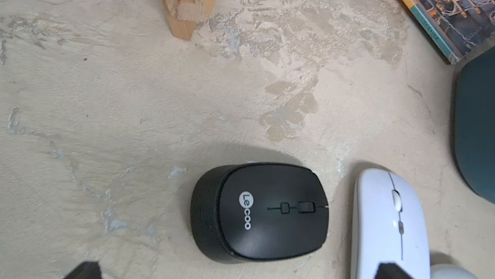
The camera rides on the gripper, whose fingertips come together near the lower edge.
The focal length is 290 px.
Q1. What's the approach-axis offset to the black mouse @ (259, 205) from the fingertips?
A1. 71 millimetres

Q2. Would you say the slim white mouse @ (389, 237) is less than 70 millimetres from the gripper's fingertips? Return a boolean.
A2. false

Q3. The black mouse @ (259, 205): left or right of the hand?
A3. right

